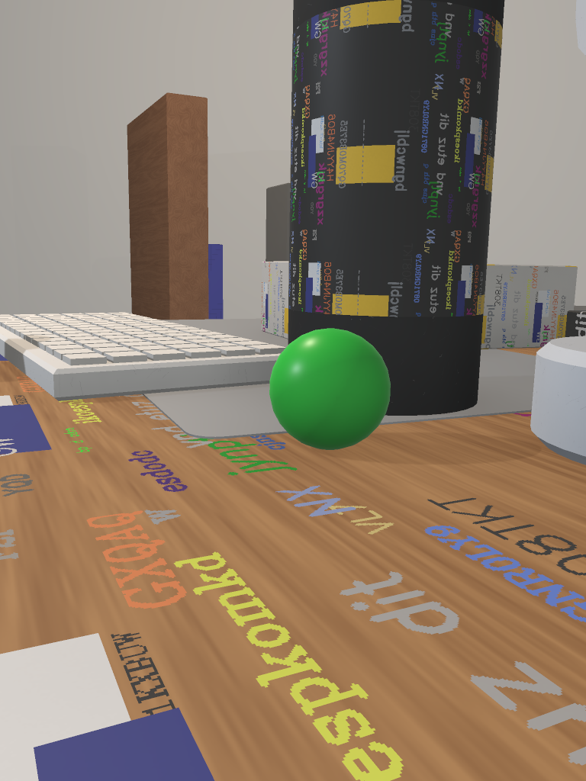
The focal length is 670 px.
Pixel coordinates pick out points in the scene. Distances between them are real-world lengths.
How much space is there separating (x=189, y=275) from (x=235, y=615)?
2393 millimetres

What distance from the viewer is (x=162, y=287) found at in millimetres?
2491

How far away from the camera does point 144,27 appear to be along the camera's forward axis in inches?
150.12

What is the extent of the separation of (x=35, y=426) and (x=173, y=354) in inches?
3.50

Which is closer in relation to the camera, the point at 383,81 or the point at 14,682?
the point at 14,682

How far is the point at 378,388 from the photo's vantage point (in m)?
0.208

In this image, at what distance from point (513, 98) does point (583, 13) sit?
3.638 metres

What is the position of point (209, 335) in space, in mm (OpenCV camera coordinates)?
(-50, -33, 405)

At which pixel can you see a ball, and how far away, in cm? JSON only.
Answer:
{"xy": [330, 389], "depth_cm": 20.2}

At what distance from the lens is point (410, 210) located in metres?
0.259

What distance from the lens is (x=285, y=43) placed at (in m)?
3.651

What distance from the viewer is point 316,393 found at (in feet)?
0.665

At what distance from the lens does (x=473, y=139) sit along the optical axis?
26.3 cm

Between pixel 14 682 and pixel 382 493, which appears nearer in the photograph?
pixel 14 682

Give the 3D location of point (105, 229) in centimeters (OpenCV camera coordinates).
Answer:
(-113.5, -97.3, 407.9)

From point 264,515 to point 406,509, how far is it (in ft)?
0.118

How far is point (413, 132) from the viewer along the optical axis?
9.98 inches
